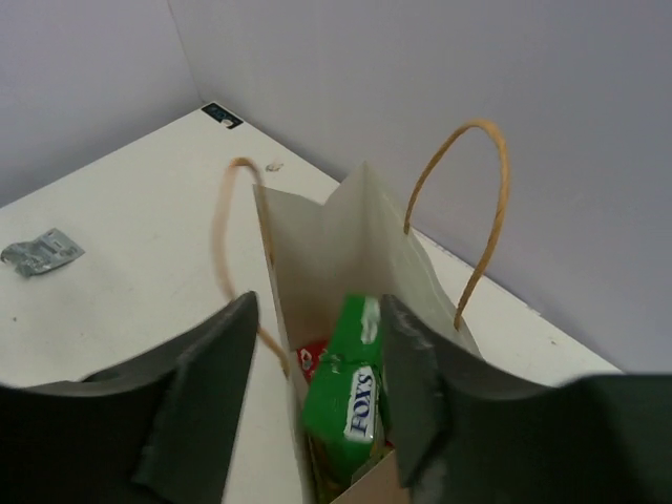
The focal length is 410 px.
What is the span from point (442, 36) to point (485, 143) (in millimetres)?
119

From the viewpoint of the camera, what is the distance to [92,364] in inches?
19.86

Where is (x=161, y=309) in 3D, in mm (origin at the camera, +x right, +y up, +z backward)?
(-235, -68, -550)

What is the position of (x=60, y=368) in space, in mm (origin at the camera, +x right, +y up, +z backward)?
(-342, -136, -503)

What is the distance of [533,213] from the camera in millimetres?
453

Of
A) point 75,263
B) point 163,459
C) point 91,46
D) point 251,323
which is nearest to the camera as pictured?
point 163,459

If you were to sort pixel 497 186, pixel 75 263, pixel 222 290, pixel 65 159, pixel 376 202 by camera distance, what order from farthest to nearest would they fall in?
1. pixel 65 159
2. pixel 75 263
3. pixel 222 290
4. pixel 497 186
5. pixel 376 202

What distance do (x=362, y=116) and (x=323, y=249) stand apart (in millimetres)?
298

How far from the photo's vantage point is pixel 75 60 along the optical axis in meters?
0.69

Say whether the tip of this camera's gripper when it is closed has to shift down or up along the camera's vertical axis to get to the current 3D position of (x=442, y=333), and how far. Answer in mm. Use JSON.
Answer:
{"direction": "down", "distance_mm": 29}

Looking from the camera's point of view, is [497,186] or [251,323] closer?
[251,323]

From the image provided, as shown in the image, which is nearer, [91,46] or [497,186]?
[497,186]

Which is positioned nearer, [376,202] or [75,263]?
[376,202]

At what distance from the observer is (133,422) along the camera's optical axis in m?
0.06

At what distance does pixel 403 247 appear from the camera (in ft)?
0.91

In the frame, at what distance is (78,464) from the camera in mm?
51

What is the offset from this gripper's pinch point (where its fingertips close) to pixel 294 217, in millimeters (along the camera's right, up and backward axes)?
(-25, 47, -157)

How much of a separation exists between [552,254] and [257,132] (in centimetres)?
56.7

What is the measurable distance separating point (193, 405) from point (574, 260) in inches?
18.40

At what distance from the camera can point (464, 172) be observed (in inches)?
19.47

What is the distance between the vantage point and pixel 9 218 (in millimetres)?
674

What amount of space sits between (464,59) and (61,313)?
0.59 meters

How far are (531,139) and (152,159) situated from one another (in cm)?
64.3

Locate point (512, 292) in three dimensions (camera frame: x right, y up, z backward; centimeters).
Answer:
(23.6, -4.6, -54.8)

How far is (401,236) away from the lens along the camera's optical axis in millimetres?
275

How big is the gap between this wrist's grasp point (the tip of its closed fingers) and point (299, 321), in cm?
29.3

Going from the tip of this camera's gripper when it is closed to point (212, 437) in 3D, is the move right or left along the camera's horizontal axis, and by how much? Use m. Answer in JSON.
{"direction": "left", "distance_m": 0.022}
